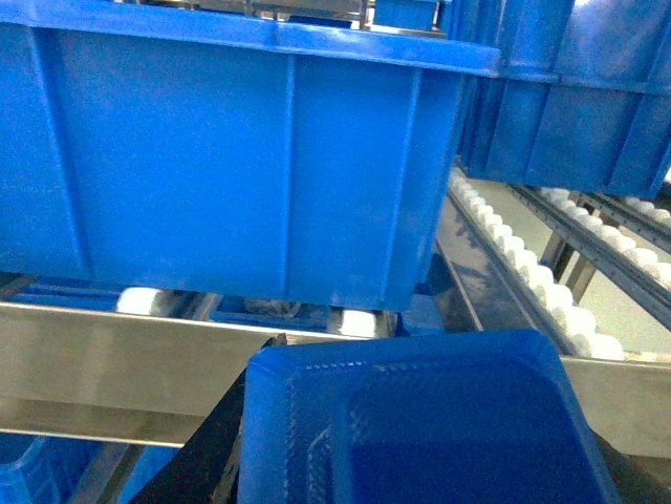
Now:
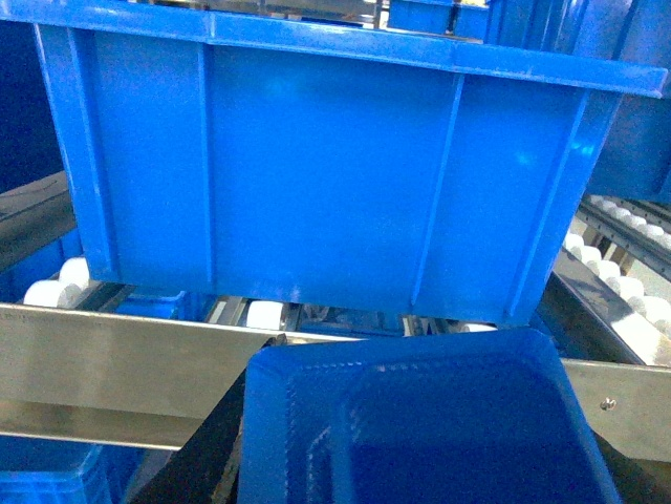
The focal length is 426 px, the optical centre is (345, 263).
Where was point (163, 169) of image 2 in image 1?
[19, 156]
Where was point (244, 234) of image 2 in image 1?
[110, 221]
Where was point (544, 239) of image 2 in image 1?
[406, 226]
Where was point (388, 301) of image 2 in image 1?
[263, 289]
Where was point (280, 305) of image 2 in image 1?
[157, 291]
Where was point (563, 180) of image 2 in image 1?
[417, 165]
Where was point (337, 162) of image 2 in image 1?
[187, 148]
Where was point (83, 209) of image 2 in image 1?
out of view
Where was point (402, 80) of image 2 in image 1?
[235, 65]
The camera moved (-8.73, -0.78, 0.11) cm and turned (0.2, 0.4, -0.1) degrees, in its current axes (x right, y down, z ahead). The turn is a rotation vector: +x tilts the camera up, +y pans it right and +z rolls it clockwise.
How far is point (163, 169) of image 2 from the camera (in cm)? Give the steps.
In image 1: (19, 156)
Lens distortion: small
Without the rotation = (19, 156) rotated by (-0.2, -0.4, 0.1) degrees = (15, 156)
Parallax in x = 15 − 163 = -148 px
Pixels from centre = 15 − 345 = -330 px
Depth = (focal length × move right − pixels from centre × move ahead) / parallax = (426 × (-8.73) − (-330) × 0.11) / (-148) = (-3718.98 − (-36.3)) / (-148) = -3682.68 / (-148) = 24.9 cm
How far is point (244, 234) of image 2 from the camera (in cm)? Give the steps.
In image 1: (110, 221)
Lens distortion: small
Without the rotation = (110, 221) rotated by (-0.2, -0.4, 0.1) degrees = (106, 222)
Parallax in x = 106 − 244 = -138 px
Pixels from centre = 106 − 345 = -239 px
Depth = (focal length × move right − pixels from centre × move ahead) / parallax = (426 × (-8.73) − (-239) × 0.11) / (-138) = (-3718.98 − (-26.29)) / (-138) = -3692.69 / (-138) = 26.8 cm
